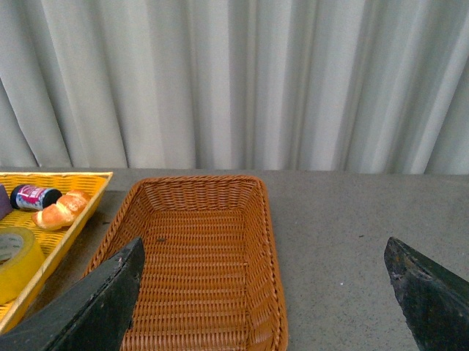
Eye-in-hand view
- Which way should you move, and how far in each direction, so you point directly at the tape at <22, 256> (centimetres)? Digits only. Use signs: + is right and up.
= [-29.1, -21.1]
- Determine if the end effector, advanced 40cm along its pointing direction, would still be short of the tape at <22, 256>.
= no
